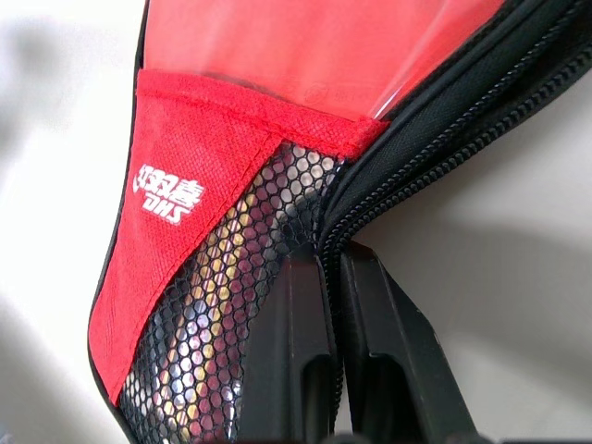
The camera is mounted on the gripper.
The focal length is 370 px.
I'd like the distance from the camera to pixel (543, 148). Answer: 89 millimeters
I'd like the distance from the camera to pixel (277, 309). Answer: 69 millimeters
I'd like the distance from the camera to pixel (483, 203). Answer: 95 millimeters
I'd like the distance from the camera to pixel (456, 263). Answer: 98 millimeters
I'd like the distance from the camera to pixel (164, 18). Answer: 144 millimeters
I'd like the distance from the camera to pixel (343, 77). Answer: 95 millimeters
